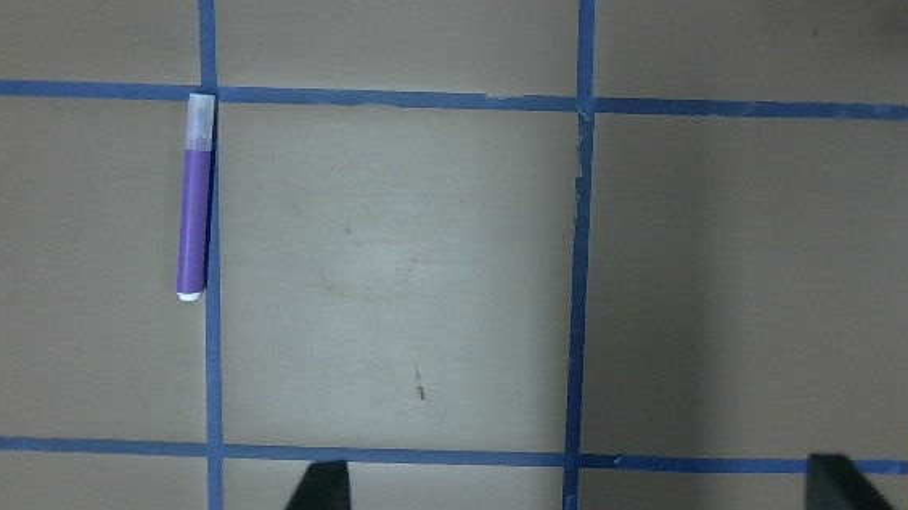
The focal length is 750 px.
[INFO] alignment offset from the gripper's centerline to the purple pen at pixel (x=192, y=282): 0.224 m to the left, then 0.028 m down
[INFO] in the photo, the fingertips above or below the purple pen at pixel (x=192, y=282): below
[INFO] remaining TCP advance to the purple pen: 0.318 m
